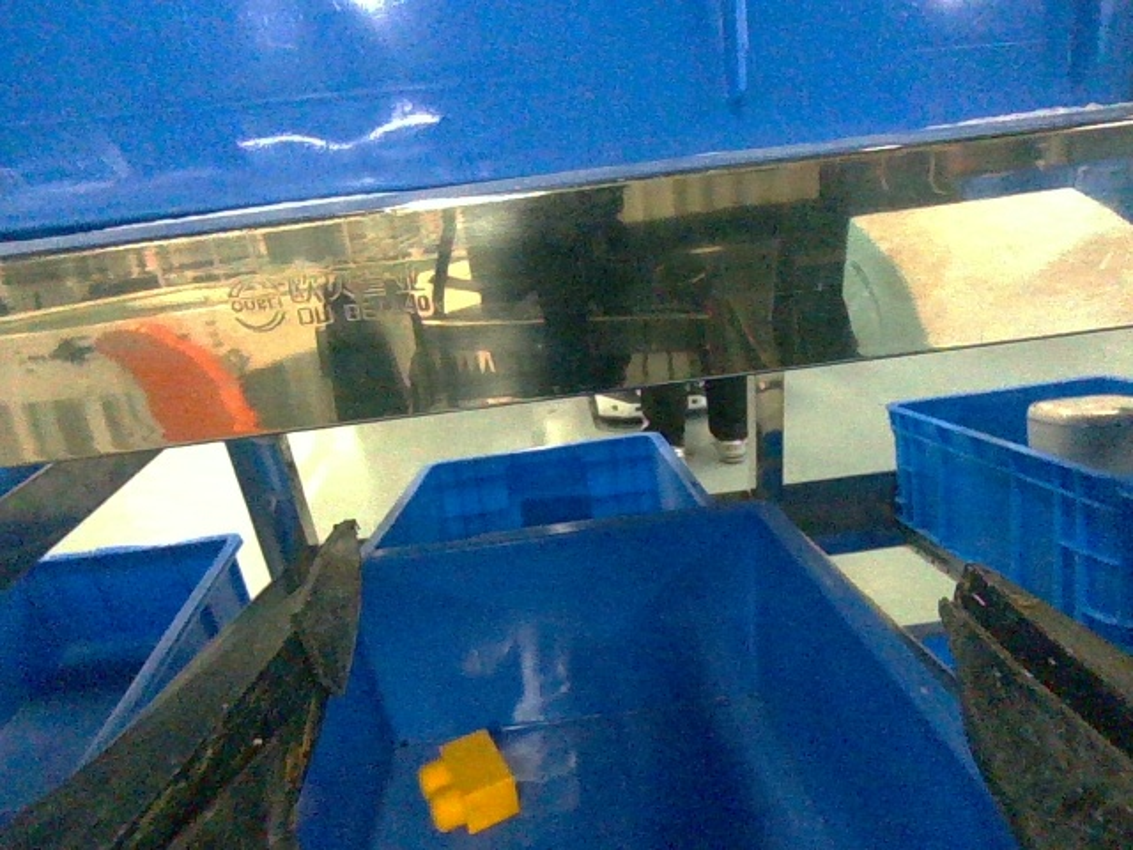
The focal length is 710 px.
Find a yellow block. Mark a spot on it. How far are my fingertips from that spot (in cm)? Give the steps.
Where the fingertips would meet: pixel (644, 602), depth ≈ 10.0 cm
Yellow block: pixel (470, 792), depth ≈ 51.0 cm
Forward = object depth - fingertip depth = 51.0 - 10.0 = 41.0 cm
Right of the fingertips ≈ -9.0 cm
Down from the fingertips ≈ 23.1 cm
Straight-line distance = sqrt(forward^2 + right^2 + down^2) = sqrt(41.0^2 + (-9.0)^2 + 23.1^2) = 47.9 cm
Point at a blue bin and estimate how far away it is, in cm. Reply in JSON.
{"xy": [682, 682], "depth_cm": 60.4}
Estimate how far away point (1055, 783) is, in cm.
8.0
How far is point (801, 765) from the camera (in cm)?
50.6
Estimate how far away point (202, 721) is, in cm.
6.9
